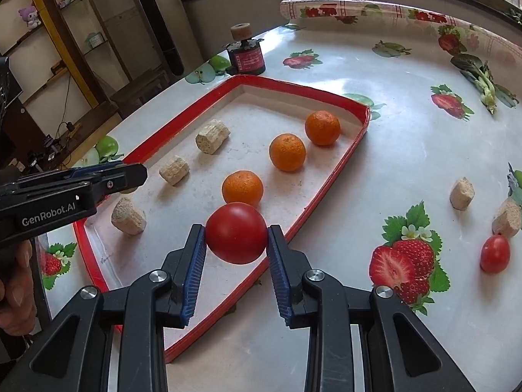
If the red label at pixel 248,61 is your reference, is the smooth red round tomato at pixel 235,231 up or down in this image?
down

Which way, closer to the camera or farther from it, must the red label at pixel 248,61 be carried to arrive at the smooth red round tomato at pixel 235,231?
closer

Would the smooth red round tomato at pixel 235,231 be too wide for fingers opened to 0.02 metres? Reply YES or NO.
YES.

